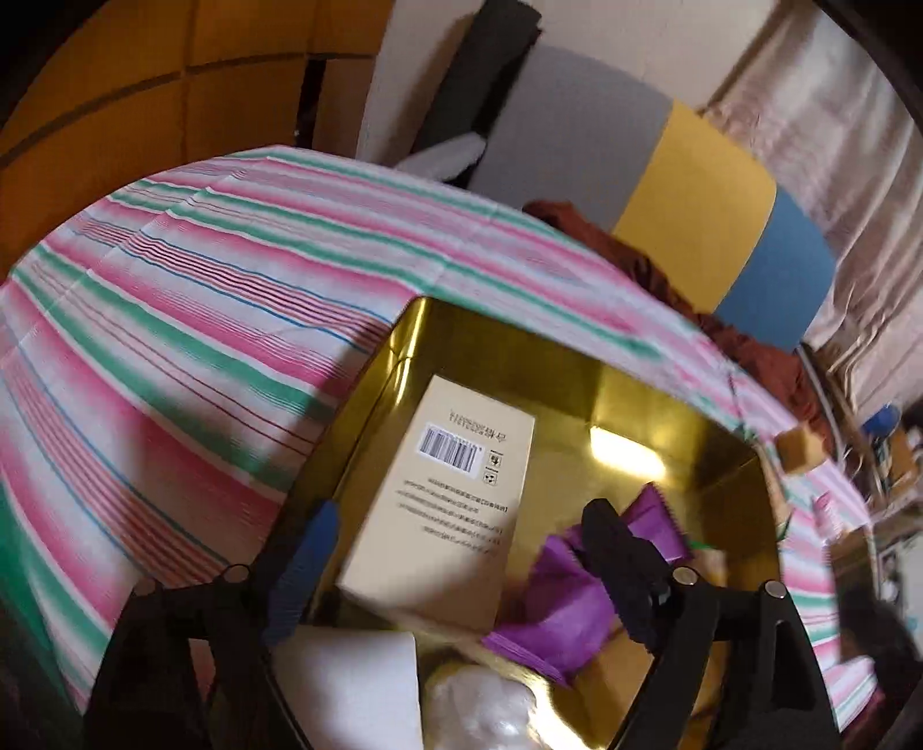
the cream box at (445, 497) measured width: 5 centimeters
